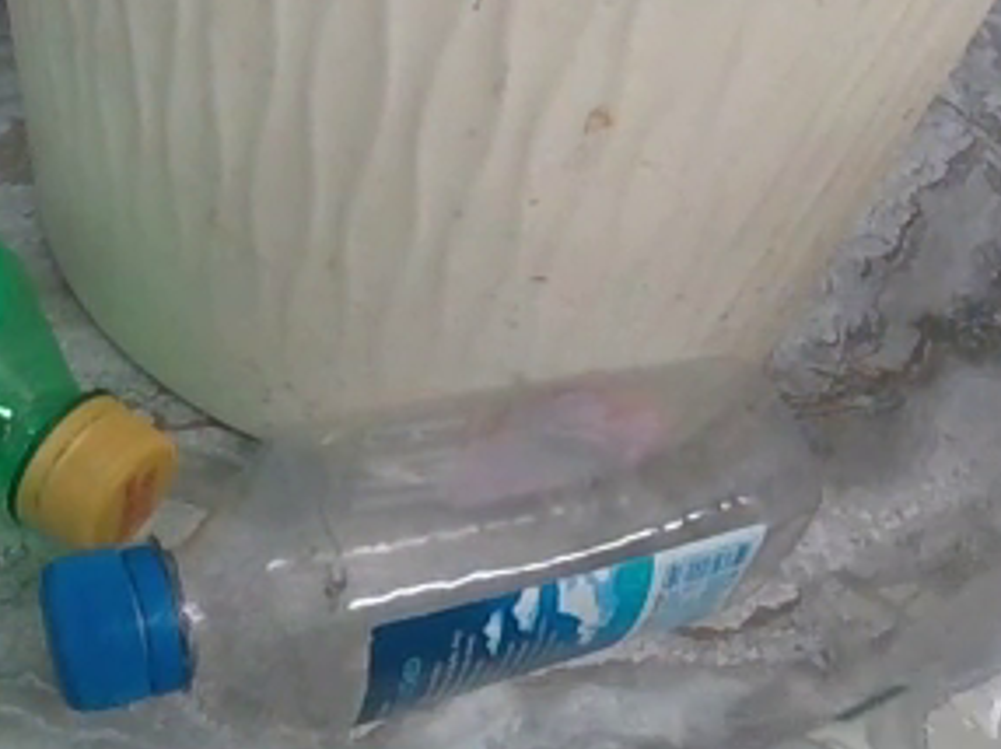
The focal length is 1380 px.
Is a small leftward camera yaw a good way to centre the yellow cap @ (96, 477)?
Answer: yes
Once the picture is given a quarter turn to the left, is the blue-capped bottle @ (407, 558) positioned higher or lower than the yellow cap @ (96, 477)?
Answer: higher
